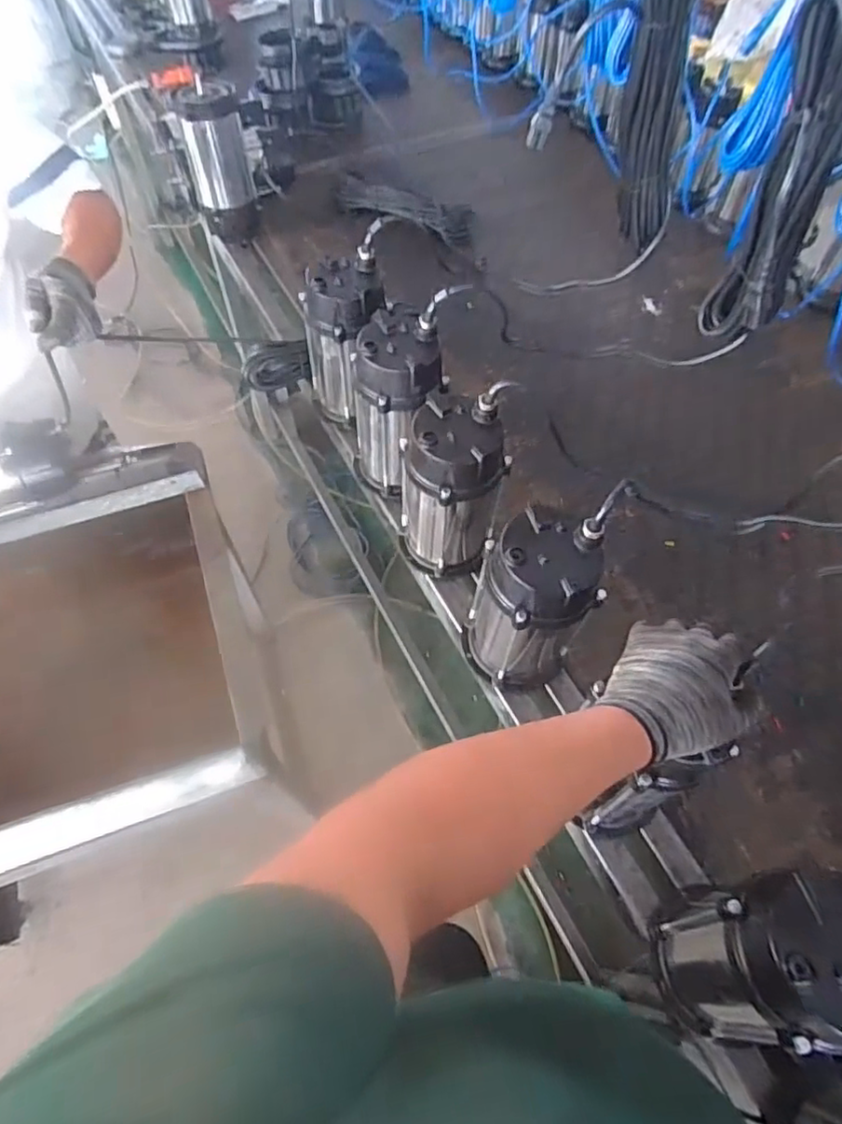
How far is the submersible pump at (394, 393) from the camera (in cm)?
91.4
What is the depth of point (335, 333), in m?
0.94
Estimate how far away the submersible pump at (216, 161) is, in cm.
129.7
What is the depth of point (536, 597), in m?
0.66
